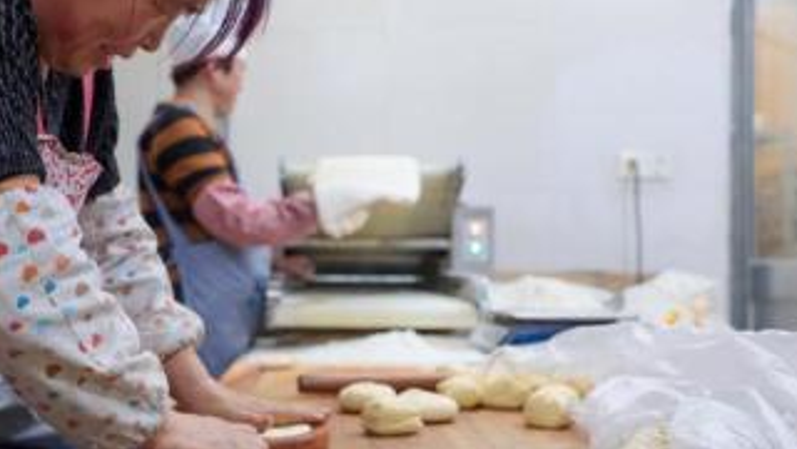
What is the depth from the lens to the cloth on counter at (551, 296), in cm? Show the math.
Edge pixels: (486, 296), (614, 296)
Physical size across the line of sight ≈ 34.1 cm
Size in the image = 614 - 486 = 128 px
Focal length ≈ 1060 px
Depth = focal length × physical size / size in the image = 1060 × 34.1 / 128 = 282.4 cm
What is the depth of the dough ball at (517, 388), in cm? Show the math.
Edge pixels: (481, 380), (546, 383)
Physical size across the line of sight ≈ 11.4 cm
Size in the image = √((546 - 481)² + (383 - 380)²) = 65 px
Depth = focal length × physical size / size in the image = 1060 × 11.4 / 65 = 185.9 cm
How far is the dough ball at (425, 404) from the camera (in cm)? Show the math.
Edge pixels: (399, 395), (456, 417)
Physical size across the line of sight ≈ 10.1 cm
Size in the image = √((456 - 399)² + (417 - 395)²) = 61 px
Depth = focal length × physical size / size in the image = 1060 × 10.1 / 61 = 175.5 cm
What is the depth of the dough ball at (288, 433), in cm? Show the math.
Edge pixels: (263, 435), (313, 430)
Physical size across the line of sight ≈ 6.9 cm
Size in the image = √((313 - 263)² + (435 - 430)²) = 50 px
Depth = focal length × physical size / size in the image = 1060 × 6.9 / 50 = 146.3 cm
